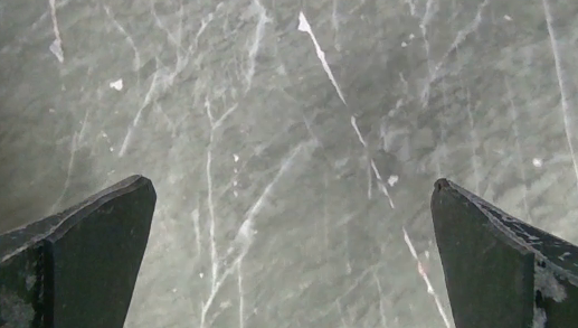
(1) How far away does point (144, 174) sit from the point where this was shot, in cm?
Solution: 41.2
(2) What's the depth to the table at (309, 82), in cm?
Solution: 41.4
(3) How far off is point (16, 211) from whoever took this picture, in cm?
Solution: 42.0
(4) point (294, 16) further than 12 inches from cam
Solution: Yes
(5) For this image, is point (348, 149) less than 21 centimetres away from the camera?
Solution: No
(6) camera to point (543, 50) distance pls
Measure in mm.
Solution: 390
